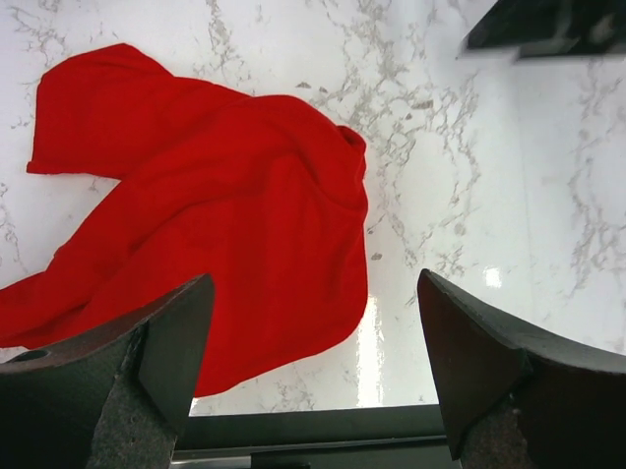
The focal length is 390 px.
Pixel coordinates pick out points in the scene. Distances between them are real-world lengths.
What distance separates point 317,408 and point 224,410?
0.081m

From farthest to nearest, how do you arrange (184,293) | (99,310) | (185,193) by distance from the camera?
(185,193) > (99,310) > (184,293)

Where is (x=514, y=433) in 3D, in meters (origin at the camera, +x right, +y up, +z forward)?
(0.040, -0.040, 0.076)

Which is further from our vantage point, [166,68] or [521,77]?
[521,77]

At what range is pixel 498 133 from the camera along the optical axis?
0.409m

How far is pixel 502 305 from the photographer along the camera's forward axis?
38.4cm

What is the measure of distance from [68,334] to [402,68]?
0.387m

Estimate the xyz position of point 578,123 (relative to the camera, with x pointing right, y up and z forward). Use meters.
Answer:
(0.300, 0.126, 0.427)

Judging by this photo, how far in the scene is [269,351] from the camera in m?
0.312

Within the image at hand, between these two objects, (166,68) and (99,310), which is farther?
(166,68)

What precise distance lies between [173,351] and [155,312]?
0.043ft

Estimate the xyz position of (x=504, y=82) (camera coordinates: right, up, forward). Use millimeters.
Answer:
(211, 168, 419)

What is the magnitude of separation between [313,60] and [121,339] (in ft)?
1.198

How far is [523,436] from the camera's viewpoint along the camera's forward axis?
7.2 cm

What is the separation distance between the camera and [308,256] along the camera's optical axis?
1.036ft

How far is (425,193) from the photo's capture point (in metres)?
0.387

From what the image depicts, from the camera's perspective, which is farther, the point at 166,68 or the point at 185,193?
the point at 166,68

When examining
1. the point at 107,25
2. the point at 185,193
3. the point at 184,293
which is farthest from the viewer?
the point at 107,25

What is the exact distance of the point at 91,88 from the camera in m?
0.338

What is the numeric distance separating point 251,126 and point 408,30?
22.2 centimetres

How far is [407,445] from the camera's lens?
13.84 inches

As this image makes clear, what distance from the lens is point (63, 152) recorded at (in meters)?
0.329

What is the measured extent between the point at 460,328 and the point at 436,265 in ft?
0.939
